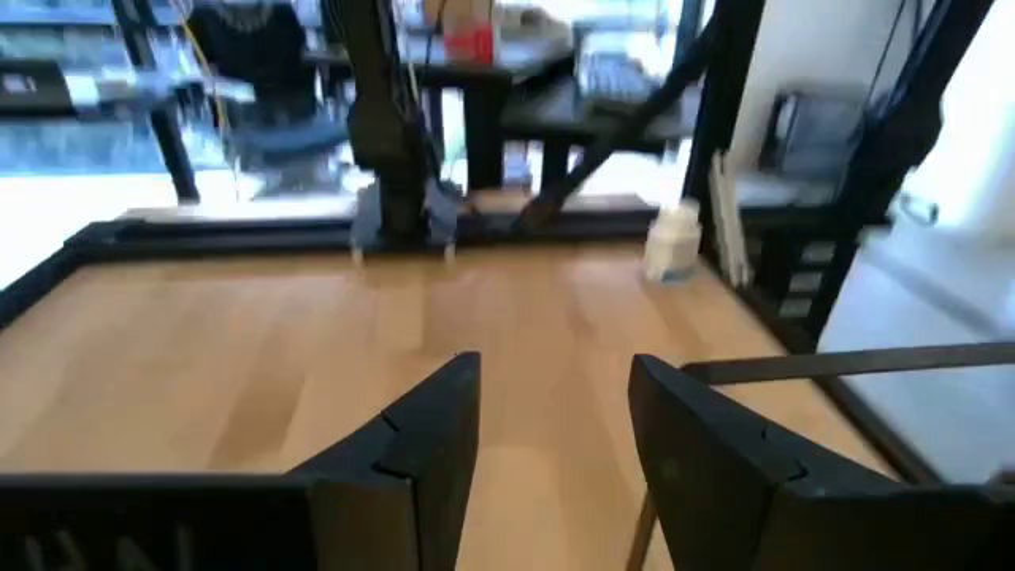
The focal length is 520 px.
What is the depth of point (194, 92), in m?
2.01
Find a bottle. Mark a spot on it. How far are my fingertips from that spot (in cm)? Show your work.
Where the fingertips would meet: at (559, 379), depth ≈ 11.0 cm
Bottle: at (674, 232), depth ≈ 52.6 cm
Forward = object depth − fingertip depth = 52.6 − 11.0 = 41.6 cm
Right of the fingertips ≈ 15.7 cm
Down from the fingertips ≈ -7.8 cm
Total distance = √(forward² + right² + down²) = √(41.6² + 15.7² + (-7.8)²) = 45.1 cm
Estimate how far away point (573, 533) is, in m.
0.31
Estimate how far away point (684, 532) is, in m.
0.08
